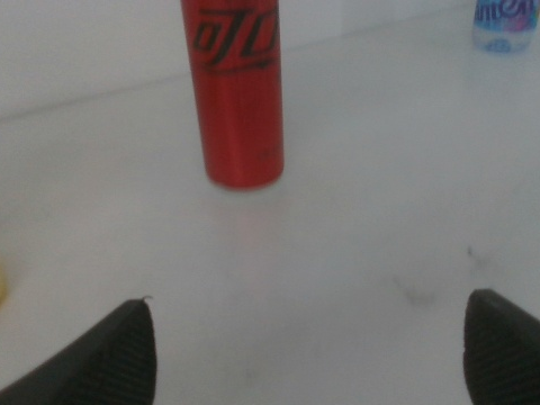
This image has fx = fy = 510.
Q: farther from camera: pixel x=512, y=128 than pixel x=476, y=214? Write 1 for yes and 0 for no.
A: 1
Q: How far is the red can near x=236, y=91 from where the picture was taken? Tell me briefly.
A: About 0.300 meters.
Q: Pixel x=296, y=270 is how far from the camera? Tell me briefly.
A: Somewhere near 0.283 meters.
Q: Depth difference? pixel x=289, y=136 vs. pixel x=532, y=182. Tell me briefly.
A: 0.080 meters.
